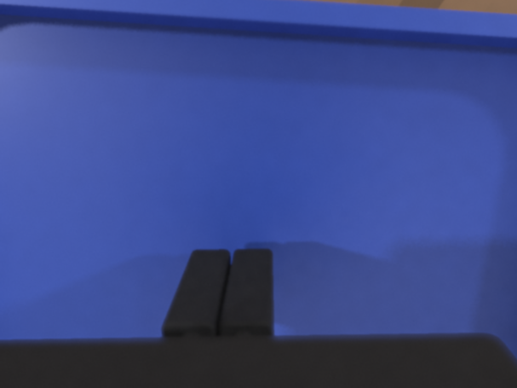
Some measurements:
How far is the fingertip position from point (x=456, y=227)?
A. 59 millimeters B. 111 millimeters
A
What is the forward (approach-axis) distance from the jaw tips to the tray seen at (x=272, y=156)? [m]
0.012 meters
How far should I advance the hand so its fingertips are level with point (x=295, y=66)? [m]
0.013 meters
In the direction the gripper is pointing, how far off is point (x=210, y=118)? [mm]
13 millimeters
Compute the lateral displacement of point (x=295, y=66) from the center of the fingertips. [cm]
right: 1.5 centimeters
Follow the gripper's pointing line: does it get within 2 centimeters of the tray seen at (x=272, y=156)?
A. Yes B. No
B
